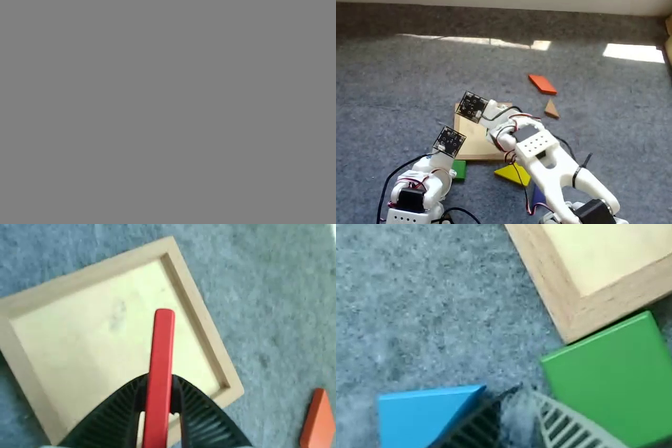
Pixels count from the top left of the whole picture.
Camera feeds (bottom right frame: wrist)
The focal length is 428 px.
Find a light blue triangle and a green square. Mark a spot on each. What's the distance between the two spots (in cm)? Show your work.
Light blue triangle: pixel (421, 415), depth ≈ 12.9 cm
Green square: pixel (621, 386), depth ≈ 12.0 cm
Difference in the image plane ≈ 6.0 cm
Depth difference = 12.9 - 12.0 = 0.9 cm
Straight-line distance = √(difference in the image plane² + depth difference²) = √(6.0² + 0.9²) = 6.1 cm
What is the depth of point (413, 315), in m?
0.14
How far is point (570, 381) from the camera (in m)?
0.12
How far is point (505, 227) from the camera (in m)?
0.14
